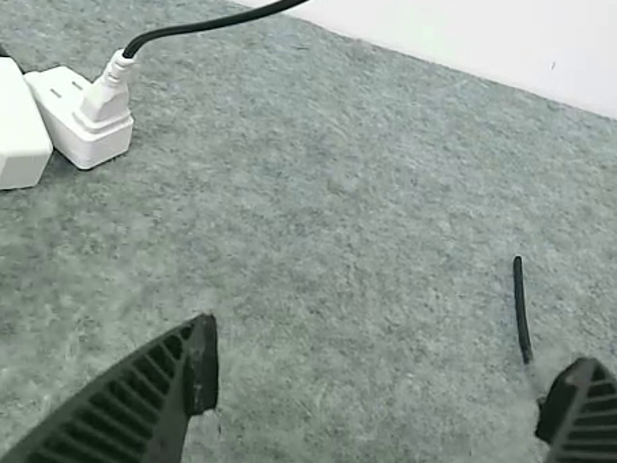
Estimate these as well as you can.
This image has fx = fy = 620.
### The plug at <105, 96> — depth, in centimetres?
That's 23.4 cm.

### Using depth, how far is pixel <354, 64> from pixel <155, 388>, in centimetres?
Around 30.3 cm, point to point.

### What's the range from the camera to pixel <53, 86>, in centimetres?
I'd say 24.5 cm.

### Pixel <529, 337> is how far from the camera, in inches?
Somewhere near 11.3 in.

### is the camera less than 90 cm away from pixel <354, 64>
Yes.

